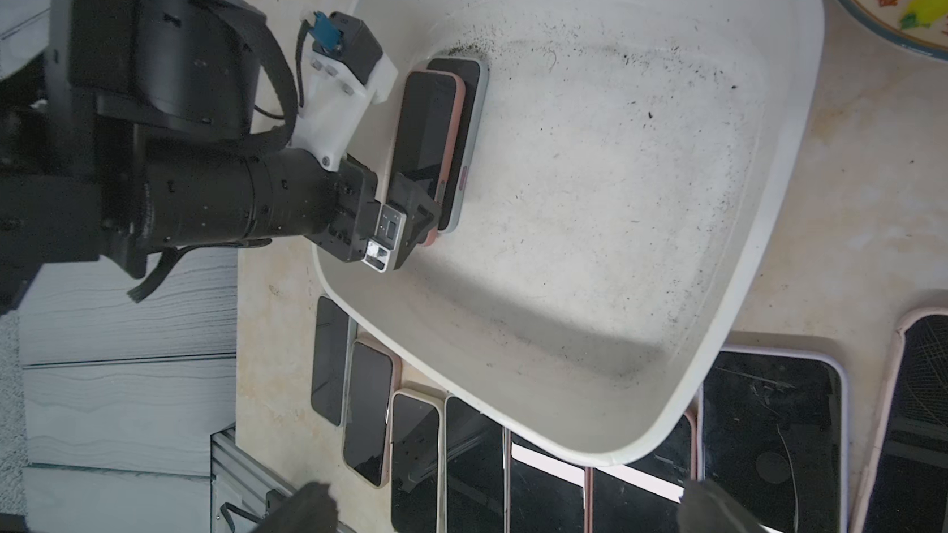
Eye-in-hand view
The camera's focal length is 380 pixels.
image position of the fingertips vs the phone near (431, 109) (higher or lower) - lower
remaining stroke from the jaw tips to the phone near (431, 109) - 30 centimetres
